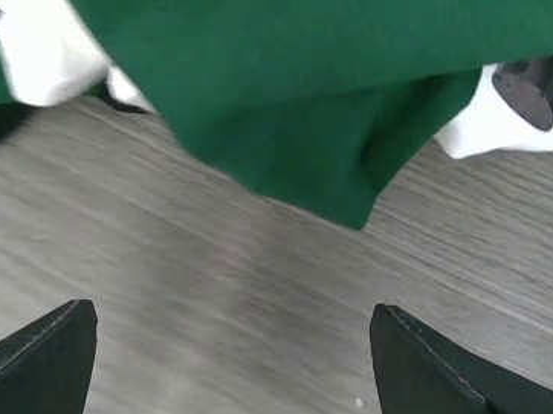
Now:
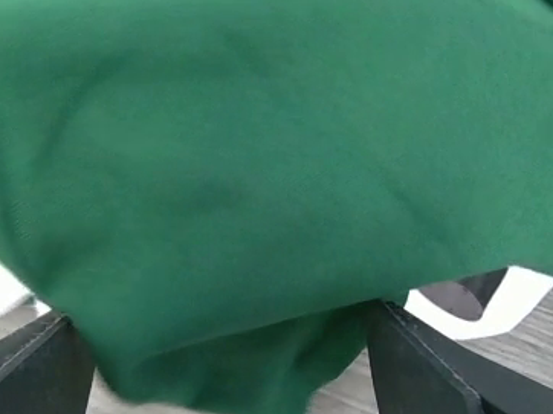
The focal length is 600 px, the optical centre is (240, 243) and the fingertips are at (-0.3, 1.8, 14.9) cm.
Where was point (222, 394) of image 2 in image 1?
[288, 174]
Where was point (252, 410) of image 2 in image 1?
[317, 197]
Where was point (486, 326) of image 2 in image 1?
out of view
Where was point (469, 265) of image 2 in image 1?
out of view
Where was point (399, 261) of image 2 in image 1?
[495, 24]
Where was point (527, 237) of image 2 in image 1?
out of view
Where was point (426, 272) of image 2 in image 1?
[521, 39]
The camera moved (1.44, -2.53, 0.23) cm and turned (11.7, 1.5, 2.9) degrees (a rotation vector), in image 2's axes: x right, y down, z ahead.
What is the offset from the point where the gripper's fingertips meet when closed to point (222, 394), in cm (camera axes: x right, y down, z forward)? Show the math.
Same point in image 1: (288, 174)
Lens distortion: small
Without the rotation = (288, 174) rotated by (-11.7, -1.5, -2.9) degrees = (272, 295)
Disparity in y = 295 − 394 = -99 px
Pixels from centre = 295 − 243 = 52 px
Depth = (focal length × move down − pixels from centre × move ahead) / disparity = (600 × (-2.53) − 52 × 0.23) / (-99) = (-1518 − 11.96) / (-99) = -1529.96 / (-99) = 15.5 cm
Right of the camera = (x − centre x) × depth / focal length = (222 − 240) × 15.5 / 600 = -0.5 cm
Down from the camera = (y − centre y) × depth / focal length = (394 − 243) × 15.5 / 600 = 3.9 cm
Offset = (right, down, depth) − fingertips = (-0.5, 3.9, 15.5) − (-0.3, 1.8, 14.9) = (-0.2, 2.1, 0.6) cm
Between the fingers? maybe
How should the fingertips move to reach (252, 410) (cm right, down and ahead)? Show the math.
Same point in image 1: (317, 197)
Lens distortion: small
Without the rotation = (317, 197) rotated by (-11.7, -1.5, -2.9) degrees = (302, 316)
Disparity in y = 316 − 410 = -94 px
Pixels from centre = 316 − 243 = 73 px
Depth = (focal length × move down − pixels from centre × move ahead) / disparity = (600 × (-2.53) − 73 × 0.23) / (-94) = (-1518 − 16.79) / (-94) = -1534.79 / (-94) = 16.3 cm
Right of the camera = (x − centre x) × depth / focal length = (252 − 240) × 16.3 / 600 = 0.3 cm
Down from the camera = (y − centre y) × depth / focal length = (410 − 243) × 16.3 / 600 = 4.5 cm
Offset = (right, down, depth) − fingertips = (0.3, 4.5, 16.3) − (-0.3, 1.8, 14.9) = (0.6, 2.7, 1.4) cm
Between the fingers? no
